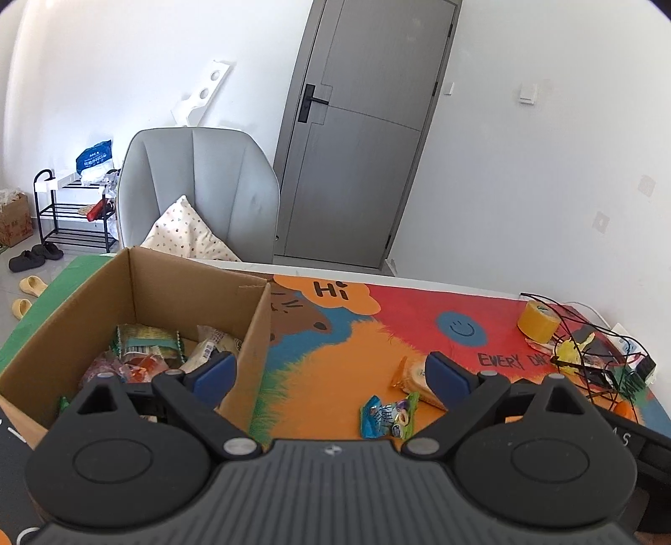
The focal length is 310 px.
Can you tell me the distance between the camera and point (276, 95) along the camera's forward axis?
149.1cm

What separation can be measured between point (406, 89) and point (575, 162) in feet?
3.86

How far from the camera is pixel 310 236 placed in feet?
6.54

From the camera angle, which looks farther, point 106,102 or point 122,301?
point 106,102

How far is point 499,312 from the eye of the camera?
0.54 m

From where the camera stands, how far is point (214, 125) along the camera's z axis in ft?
4.98

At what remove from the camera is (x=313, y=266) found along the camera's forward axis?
6.621ft

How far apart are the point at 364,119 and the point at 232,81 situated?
790 mm

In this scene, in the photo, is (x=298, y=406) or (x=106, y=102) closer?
(x=298, y=406)

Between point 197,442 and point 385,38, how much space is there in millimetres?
1972

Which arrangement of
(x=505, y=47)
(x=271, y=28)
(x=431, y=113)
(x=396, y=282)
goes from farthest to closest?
1. (x=431, y=113)
2. (x=271, y=28)
3. (x=505, y=47)
4. (x=396, y=282)

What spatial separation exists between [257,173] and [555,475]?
88.9cm

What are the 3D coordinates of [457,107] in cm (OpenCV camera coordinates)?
(68.4, -94.3, 140.4)

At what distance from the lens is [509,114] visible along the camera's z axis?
3.348ft

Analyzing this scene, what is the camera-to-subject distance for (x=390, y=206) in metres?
1.97

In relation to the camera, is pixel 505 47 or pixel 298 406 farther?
pixel 505 47

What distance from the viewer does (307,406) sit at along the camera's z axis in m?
0.28

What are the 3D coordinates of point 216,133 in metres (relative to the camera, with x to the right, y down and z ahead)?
(-0.327, -0.420, 0.779)

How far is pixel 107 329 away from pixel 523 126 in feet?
4.49

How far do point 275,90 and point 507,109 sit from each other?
1194mm

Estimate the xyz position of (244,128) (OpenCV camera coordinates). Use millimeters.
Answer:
(-486, -859, 1559)

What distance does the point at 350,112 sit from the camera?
1.61 metres

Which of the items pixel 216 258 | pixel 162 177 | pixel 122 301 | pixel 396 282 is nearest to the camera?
pixel 122 301
